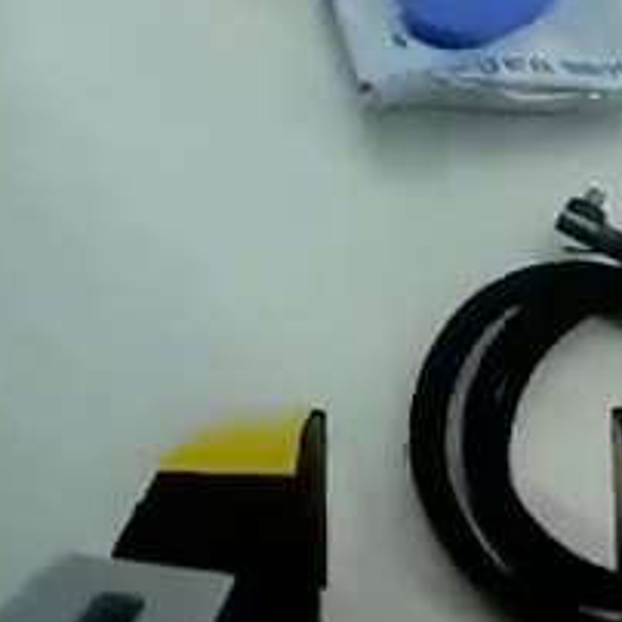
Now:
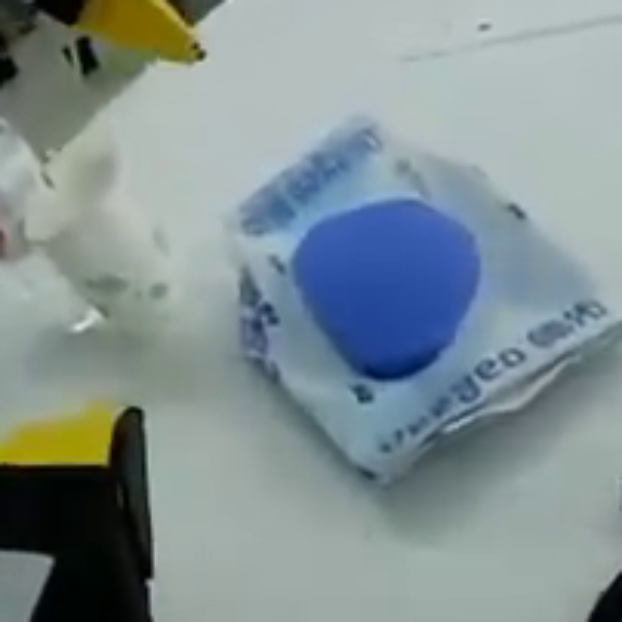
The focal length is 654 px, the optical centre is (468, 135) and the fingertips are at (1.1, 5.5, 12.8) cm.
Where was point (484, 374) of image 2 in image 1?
[510, 64]
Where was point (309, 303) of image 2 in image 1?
out of view
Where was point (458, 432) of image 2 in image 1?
[462, 92]
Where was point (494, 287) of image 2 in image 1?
[556, 21]
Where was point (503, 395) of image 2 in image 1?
[516, 86]
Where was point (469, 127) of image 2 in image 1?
out of view
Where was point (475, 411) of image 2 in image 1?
[486, 83]
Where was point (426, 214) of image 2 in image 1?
out of view
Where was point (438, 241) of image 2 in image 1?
out of view
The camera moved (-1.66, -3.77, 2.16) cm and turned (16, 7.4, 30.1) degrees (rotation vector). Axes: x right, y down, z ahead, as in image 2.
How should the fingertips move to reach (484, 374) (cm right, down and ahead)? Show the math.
Match in image 1: (510, 64)
Lens distortion: too large to triangulate
Depth by eye ≈ 19.9 cm
Right of the camera ≈ 0.5 cm
Down from the camera ≈ 7.6 cm
Offset = (right, down, depth) − fingertips = (0.5, 7.6, 19.9) − (1.1, 5.5, 12.8) = (-0.6, 2.1, 7.1) cm
Between the fingers? no
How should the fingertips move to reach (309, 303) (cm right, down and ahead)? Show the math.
Match in image 1: out of view, so can't triangulate
Depth by eye ≈ 27.1 cm
Right of the camera ≈ -6.9 cm
Down from the camera ≈ 7.3 cm
Offset = (right, down, depth) − fingertips = (-6.9, 7.3, 27.1) − (1.1, 5.5, 12.8) = (-8.0, 1.8, 14.3) cm
Between the fingers? no
